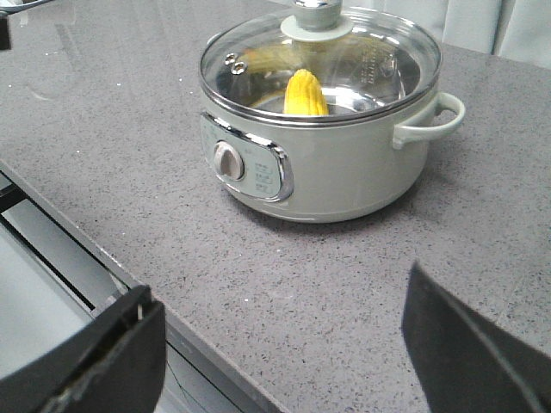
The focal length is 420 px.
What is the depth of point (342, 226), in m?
0.443
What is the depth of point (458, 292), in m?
0.377
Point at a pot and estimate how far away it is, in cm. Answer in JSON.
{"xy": [337, 165], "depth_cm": 36.9}
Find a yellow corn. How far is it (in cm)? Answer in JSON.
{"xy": [305, 99], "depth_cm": 45.9}
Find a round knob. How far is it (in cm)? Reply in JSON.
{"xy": [228, 161], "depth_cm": 40.0}
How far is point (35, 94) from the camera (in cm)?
70.1
